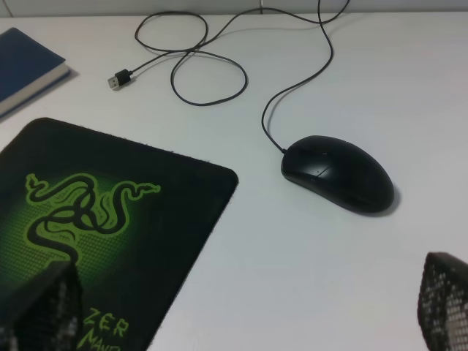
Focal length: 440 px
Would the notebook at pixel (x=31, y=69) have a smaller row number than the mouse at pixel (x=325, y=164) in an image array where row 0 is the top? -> yes
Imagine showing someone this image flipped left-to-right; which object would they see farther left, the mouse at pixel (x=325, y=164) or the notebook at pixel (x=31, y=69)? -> the mouse
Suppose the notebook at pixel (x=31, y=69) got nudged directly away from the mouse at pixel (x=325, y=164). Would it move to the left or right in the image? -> left
